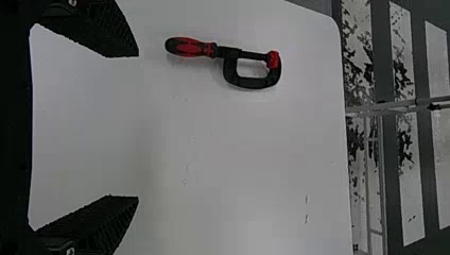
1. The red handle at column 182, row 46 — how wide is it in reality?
23 millimeters.
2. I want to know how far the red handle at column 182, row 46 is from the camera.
309 millimeters.
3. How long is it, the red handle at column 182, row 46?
75 millimeters.
